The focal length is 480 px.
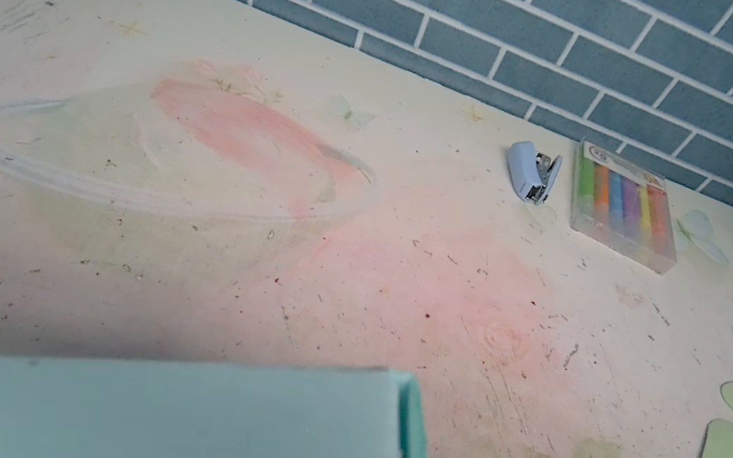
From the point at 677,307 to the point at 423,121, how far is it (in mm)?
285

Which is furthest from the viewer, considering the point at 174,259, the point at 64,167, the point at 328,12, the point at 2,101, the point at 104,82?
the point at 328,12

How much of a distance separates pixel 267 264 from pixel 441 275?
4.99 inches

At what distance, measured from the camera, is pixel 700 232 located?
51.8cm

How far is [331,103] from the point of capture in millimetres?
459

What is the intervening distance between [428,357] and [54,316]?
21.0cm

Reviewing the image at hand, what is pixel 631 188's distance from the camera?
493 mm

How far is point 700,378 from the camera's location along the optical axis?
36.4 cm

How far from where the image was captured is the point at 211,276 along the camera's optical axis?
29.4cm

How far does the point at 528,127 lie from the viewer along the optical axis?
550 millimetres

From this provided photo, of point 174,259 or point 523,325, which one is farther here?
point 523,325

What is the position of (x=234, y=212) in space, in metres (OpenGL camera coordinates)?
(-0.089, 0.008, -0.334)

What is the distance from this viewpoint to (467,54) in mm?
566

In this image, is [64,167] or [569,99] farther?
[569,99]

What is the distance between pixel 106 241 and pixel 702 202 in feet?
2.04

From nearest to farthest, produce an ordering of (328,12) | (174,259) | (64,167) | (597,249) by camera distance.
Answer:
(174,259), (64,167), (597,249), (328,12)

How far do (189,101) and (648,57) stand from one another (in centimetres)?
47.5

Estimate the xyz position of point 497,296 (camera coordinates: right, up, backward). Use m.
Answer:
(0.100, -0.049, -0.356)

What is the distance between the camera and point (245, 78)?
1.457 ft

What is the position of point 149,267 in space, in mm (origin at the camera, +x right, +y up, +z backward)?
(-127, -23, -285)

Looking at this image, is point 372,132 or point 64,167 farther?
point 372,132

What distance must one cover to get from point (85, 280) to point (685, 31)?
58.9cm

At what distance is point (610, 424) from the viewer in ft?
1.00
